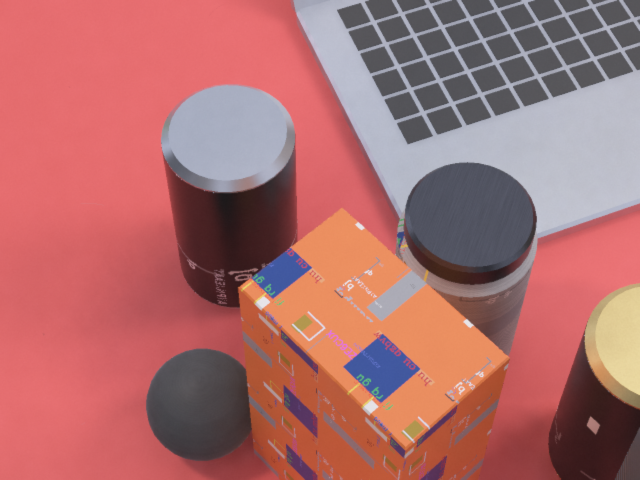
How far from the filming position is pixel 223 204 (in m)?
0.664

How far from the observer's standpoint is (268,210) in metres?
0.680

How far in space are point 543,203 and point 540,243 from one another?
2.3 centimetres

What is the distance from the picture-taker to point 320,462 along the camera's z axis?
2.053ft

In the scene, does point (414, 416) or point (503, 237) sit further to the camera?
point (503, 237)

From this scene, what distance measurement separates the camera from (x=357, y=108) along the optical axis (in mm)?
815

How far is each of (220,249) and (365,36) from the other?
209 mm

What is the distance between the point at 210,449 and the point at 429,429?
17.5cm

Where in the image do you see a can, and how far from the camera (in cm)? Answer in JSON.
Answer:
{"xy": [230, 186], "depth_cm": 65.4}

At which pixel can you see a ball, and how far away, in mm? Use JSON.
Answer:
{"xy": [200, 404], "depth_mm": 665}

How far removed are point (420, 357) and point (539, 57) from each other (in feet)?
1.120

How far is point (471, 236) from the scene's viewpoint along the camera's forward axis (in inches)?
25.01

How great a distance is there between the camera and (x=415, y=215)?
25.25 inches

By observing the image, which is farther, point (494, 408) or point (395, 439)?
point (494, 408)

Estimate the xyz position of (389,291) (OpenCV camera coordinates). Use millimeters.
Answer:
(29, 21, 563)

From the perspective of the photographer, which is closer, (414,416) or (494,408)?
(414,416)

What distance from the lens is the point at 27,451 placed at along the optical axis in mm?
710

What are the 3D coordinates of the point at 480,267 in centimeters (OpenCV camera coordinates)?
(7.4, 1.3, 62.7)

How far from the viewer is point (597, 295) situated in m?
0.761
